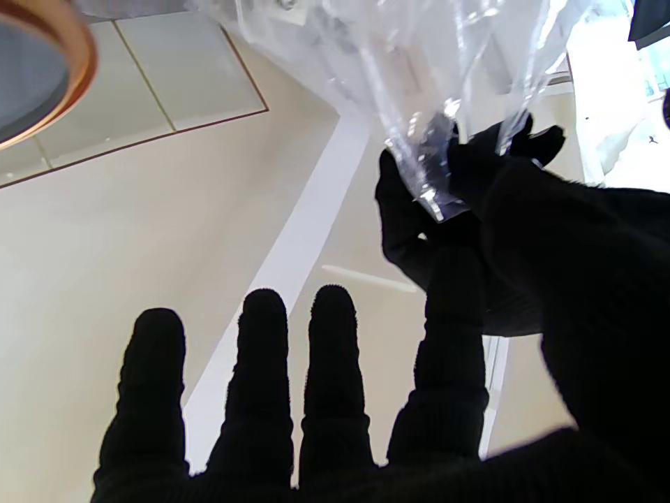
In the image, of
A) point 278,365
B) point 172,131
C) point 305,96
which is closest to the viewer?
point 278,365

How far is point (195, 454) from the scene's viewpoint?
0.349 meters

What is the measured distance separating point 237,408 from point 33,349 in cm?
29.6

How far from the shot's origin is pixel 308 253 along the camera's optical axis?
439 millimetres

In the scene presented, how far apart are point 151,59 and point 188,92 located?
0.147 feet

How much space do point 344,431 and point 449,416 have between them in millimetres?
33

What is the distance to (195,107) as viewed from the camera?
411mm

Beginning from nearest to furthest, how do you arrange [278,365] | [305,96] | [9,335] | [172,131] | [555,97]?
[278,365] → [9,335] → [172,131] → [305,96] → [555,97]

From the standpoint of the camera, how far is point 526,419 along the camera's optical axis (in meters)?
0.519

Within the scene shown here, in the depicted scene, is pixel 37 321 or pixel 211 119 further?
pixel 211 119

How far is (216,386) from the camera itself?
0.369m

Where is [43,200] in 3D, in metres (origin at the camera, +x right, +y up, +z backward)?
(-0.255, 0.045, -0.340)

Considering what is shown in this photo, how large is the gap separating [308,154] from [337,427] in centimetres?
39.4

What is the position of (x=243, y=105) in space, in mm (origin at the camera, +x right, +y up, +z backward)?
(-104, 166, -439)

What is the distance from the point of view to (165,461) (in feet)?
0.345

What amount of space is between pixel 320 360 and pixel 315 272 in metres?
0.307

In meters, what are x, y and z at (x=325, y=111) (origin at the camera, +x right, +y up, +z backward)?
(-0.012, 0.181, -0.496)

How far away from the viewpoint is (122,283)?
14.00 inches

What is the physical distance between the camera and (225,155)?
42.2 centimetres

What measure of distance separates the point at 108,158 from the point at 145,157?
0.032 metres

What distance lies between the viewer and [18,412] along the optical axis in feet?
1.002

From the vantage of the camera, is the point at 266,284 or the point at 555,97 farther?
the point at 555,97

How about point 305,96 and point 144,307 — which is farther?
point 305,96
